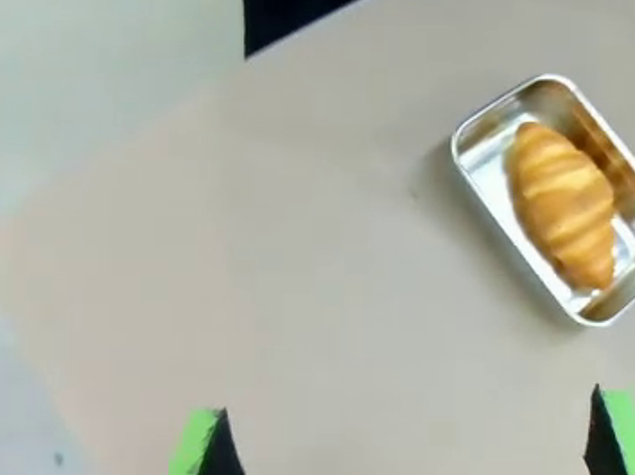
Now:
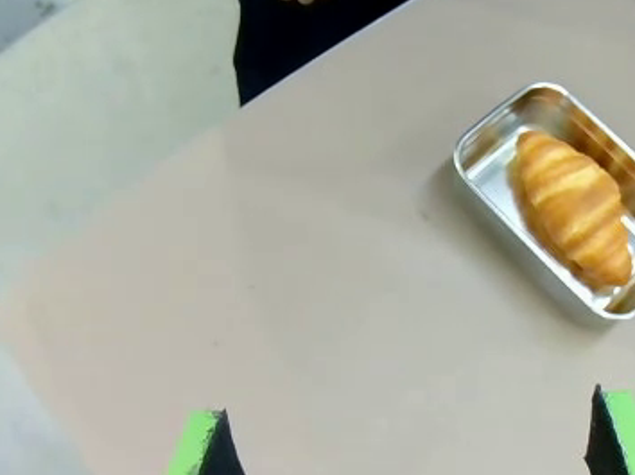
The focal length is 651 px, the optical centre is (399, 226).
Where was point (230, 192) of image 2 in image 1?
[224, 150]
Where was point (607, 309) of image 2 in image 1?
[583, 312]
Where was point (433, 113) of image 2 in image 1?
[437, 90]
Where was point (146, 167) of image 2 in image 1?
[145, 88]
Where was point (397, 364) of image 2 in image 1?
[370, 341]
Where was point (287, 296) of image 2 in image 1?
[270, 262]
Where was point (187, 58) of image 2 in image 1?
out of view
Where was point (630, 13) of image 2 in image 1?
out of view
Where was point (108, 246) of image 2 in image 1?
[97, 193]
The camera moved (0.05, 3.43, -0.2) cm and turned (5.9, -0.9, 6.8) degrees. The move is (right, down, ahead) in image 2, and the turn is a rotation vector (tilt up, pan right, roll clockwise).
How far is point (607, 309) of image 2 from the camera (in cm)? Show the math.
Match in image 1: (583, 312)
Lens distortion: too large to triangulate
Estimated depth: about 50.4 cm
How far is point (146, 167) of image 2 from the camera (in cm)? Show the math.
Match in image 1: (145, 88)
Lens distortion: too large to triangulate
Estimated depth: about 148.0 cm
